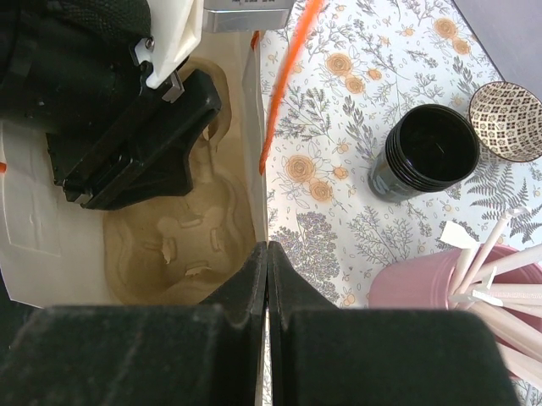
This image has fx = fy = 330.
So how far away from us is the spot at pixel x=400, y=306 in this picture? Approx. 334mm.
how far is it the spot at pixel x=400, y=306 to the spot at pixel x=264, y=275 Approx. 277mm.
What is the Euclidean distance between the spot at pixel x=285, y=101 and the spot at pixel x=124, y=381? Approx. 473mm.
I'm trying to figure out if the spot at pixel x=264, y=275 or the spot at pixel x=171, y=215 is closer to the camera. Which? The spot at pixel x=264, y=275.
Between the spot at pixel x=130, y=331 and the spot at pixel x=301, y=186, what's the distance? Approx. 413mm.
What's the depth of the spot at pixel x=124, y=381 in this frame? Approx. 30mm.
Measure how much further back the spot at pixel x=285, y=101 is relative to the spot at pixel x=130, y=331. Approx. 439mm.
Where along the depth axis is the spot at pixel x=301, y=186, counting from the camera? Approx. 441mm.
